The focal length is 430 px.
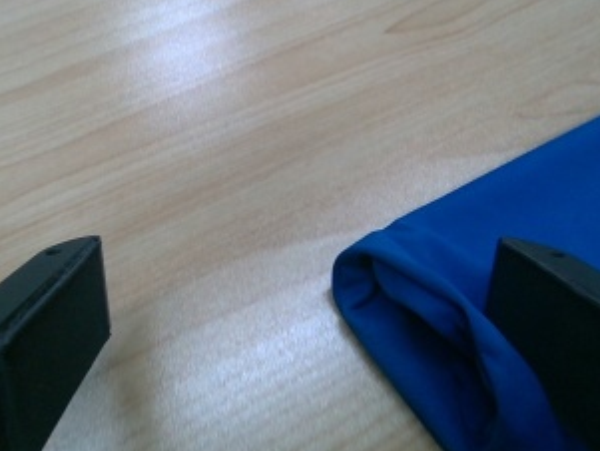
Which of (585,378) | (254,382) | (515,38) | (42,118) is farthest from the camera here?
(515,38)

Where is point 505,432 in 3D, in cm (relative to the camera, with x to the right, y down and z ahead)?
(3.6, 3.6, 7.8)

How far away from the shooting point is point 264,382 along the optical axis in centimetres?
9.9

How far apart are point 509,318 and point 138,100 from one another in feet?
0.414

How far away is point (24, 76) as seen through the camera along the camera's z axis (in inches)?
5.86

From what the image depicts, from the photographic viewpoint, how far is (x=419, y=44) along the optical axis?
0.524 feet

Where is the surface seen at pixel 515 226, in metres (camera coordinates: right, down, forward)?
(0.050, 0.000, 0.106)

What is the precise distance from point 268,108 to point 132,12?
0.078 meters

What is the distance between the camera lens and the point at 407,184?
0.421ft

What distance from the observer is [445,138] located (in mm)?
138

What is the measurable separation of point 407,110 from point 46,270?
0.116 meters

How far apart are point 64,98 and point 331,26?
0.100 m

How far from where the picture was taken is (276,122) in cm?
13.9

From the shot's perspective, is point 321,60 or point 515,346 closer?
point 515,346

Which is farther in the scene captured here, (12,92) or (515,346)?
(12,92)

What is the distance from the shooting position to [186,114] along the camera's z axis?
0.460ft

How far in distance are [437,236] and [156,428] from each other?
76mm

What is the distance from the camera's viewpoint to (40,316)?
62mm

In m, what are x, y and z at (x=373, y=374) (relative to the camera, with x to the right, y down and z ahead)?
(0.016, 0.033, 0.098)

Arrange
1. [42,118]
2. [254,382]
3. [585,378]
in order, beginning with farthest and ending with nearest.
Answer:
[42,118]
[254,382]
[585,378]

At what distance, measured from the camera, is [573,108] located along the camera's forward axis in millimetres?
145

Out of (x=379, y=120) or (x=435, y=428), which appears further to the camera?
(x=379, y=120)

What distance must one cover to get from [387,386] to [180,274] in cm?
5.7
